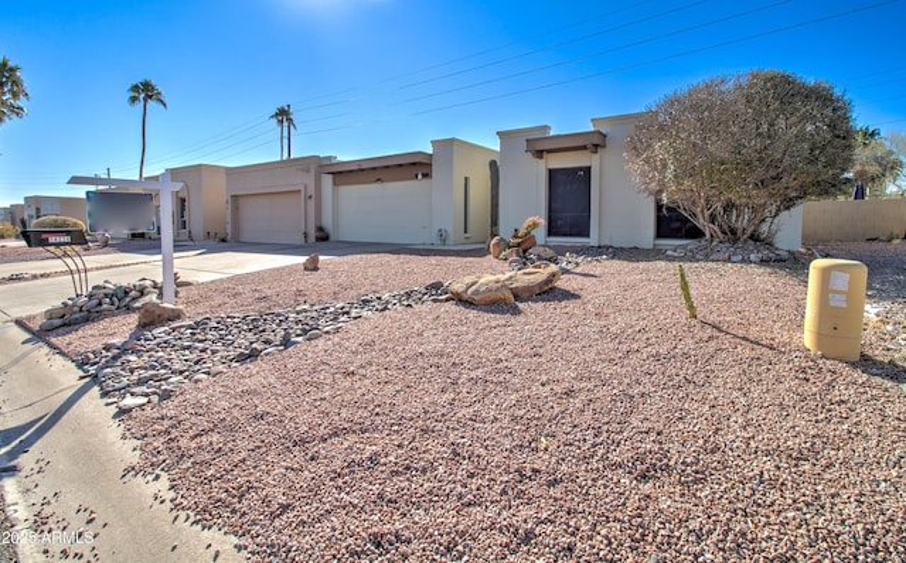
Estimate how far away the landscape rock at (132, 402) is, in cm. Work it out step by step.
Edges: (117, 409), (147, 397)
Physical span: about 28.3 cm
Span in pixels = sqrt((147 - 117)^2 + (409 - 397)^2) = 32 px
Focal length: about 490 px
Distance from the camera = focal length * physical span / span in pixels = 490 * 28.3 / 32 = 433.3 cm
